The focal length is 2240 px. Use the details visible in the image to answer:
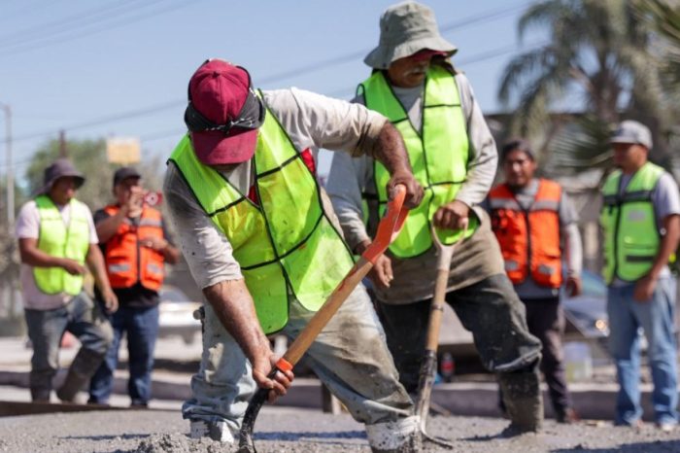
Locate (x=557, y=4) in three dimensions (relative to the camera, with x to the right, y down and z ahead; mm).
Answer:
(5817, -5947, 60088)

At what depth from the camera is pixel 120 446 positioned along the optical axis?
1107 cm

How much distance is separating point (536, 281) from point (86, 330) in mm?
3495

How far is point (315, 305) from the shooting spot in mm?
9048

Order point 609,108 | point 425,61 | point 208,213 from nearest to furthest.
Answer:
point 208,213 < point 425,61 < point 609,108

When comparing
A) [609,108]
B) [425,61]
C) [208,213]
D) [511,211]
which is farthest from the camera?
[609,108]

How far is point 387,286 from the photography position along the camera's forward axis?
35.5ft

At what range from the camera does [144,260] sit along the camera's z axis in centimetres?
1745

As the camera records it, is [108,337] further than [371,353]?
Yes

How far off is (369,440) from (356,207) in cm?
220

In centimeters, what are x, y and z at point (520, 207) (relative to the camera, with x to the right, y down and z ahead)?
(127, -13, 1585)

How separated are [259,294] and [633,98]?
50190 millimetres

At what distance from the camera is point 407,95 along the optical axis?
11.4 metres

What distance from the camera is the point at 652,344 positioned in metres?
14.7

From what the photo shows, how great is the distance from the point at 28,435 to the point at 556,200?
531 centimetres

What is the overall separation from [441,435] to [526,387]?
1.07 meters

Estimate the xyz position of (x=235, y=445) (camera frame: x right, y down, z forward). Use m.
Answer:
(-0.43, 0.90, 9.19)

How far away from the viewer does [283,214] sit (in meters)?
8.93

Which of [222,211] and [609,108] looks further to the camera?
[609,108]

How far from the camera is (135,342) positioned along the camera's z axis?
56.8 feet

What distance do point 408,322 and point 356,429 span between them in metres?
2.14

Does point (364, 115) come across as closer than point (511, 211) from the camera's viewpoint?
Yes

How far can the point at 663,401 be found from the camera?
14.5 meters
